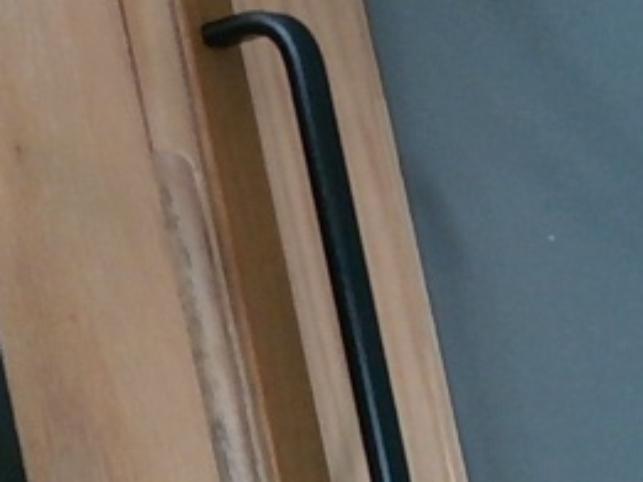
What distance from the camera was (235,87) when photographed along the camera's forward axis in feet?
0.898

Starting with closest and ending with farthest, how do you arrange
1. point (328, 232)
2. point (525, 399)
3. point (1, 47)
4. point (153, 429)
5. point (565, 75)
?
point (1, 47)
point (153, 429)
point (328, 232)
point (565, 75)
point (525, 399)

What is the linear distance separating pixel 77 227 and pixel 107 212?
1.1 cm

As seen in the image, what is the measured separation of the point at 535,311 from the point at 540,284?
1.1 cm

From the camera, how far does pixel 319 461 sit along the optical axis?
287 millimetres

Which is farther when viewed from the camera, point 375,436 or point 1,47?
point 375,436

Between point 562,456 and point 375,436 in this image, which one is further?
point 562,456

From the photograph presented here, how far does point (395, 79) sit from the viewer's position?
0.404m

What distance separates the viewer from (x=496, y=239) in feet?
1.304

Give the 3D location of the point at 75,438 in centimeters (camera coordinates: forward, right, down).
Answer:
(20.0, -5.3, 4.3)

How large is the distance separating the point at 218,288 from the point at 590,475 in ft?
0.678

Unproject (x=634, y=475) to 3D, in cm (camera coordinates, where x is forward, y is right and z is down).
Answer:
(39.0, 11.6, 8.8)

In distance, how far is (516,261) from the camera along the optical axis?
39.6 centimetres

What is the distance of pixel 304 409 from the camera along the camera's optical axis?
28.3 centimetres

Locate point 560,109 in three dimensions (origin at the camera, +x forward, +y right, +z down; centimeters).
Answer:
(37.8, 8.9, -5.1)

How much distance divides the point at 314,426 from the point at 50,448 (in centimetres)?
10.7

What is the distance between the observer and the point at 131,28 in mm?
237

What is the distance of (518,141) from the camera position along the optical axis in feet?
1.270

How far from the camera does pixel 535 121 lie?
383mm

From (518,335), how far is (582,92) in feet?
0.326

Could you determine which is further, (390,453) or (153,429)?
(390,453)

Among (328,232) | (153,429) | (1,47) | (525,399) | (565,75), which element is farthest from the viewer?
(525,399)

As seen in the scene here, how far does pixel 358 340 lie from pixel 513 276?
150 millimetres
